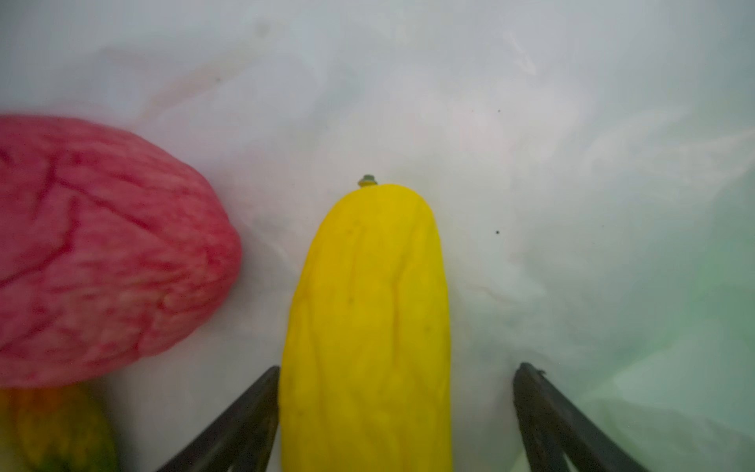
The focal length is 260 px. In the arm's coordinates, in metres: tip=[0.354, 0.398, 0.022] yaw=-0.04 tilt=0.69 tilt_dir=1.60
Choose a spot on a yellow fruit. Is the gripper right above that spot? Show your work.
Yellow fruit: pixel (368, 306)
Going straight down, the gripper lands at: (396, 372)
Offset right in the image: about -0.006 m
Offset up in the image: about 0.025 m
Image right, in the arm's axes = (cos(yaw), sin(yaw)) = (cos(-0.04), sin(-0.04)) = (0.999, -0.040)
Image up, in the arm's axes = (-sin(yaw), cos(yaw)) = (0.040, 0.999)
Move = offset right * image right + offset up * image up = -0.006 * (0.999, -0.040) + 0.025 * (0.040, 0.999) = (-0.005, 0.025) m
New position = tip + move = (0.354, 0.398) + (-0.005, 0.025) = (0.349, 0.423) m
Length of the move = sqrt((-0.005)^2 + 0.025^2) = 0.025 m
Lined up (within 0.02 m)? 0.025 >= 0.02, so no
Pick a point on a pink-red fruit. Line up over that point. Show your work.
Pink-red fruit: pixel (102, 253)
Going straight down, the gripper lands at: (396, 372)
Offset right in the image: about -0.067 m
Offset up in the image: about 0.037 m
Image right, in the arm's axes = (cos(yaw), sin(yaw)) = (cos(-0.04), sin(-0.04)) = (0.999, -0.040)
Image up, in the arm's axes = (-sin(yaw), cos(yaw)) = (0.040, 0.999)
Move = offset right * image right + offset up * image up = -0.067 * (0.999, -0.040) + 0.037 * (0.040, 0.999) = (-0.065, 0.040) m
New position = tip + move = (0.354, 0.398) + (-0.065, 0.040) = (0.289, 0.438) m
Length of the move = sqrt((-0.065)^2 + 0.040^2) = 0.076 m
Already lined up (within 0.02 m)? 0.076 >= 0.02, so no
